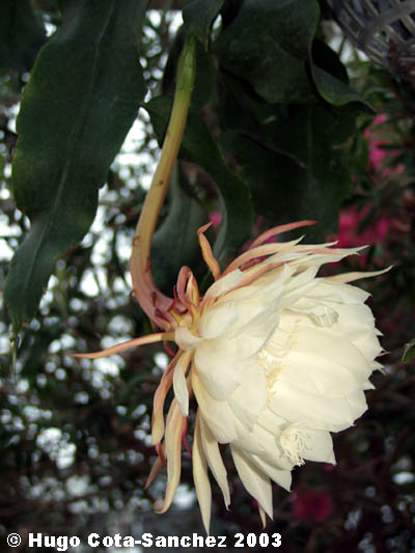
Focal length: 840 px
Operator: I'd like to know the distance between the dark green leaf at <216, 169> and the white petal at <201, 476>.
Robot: about 6.2 in
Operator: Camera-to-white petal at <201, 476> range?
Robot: about 15.7 in
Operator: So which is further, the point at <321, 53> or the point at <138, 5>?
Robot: the point at <321, 53>
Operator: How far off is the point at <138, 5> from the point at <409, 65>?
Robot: about 6.0 in
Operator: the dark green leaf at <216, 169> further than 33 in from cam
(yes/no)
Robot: no
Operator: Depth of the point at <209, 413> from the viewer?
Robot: about 14.8 in
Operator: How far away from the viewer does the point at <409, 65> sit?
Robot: about 18.3 in
